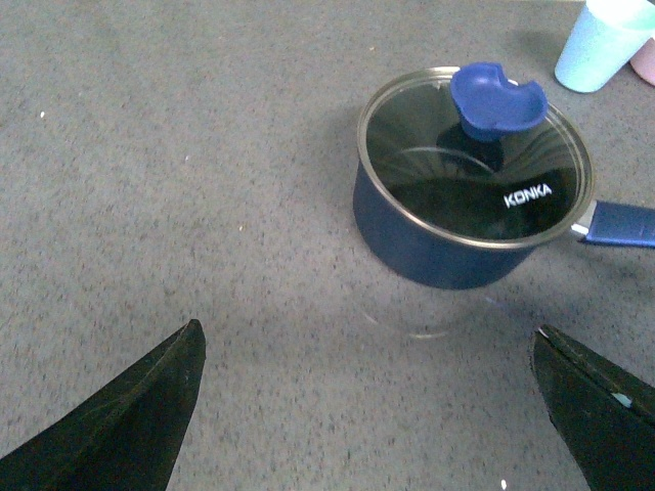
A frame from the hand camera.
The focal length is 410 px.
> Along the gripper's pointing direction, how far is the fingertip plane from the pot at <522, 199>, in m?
approximately 0.193 m
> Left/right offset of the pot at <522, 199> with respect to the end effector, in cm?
right 13.2 cm
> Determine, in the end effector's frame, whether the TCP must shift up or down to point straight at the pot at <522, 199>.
down
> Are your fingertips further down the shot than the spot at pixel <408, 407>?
no
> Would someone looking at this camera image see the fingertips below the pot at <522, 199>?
yes
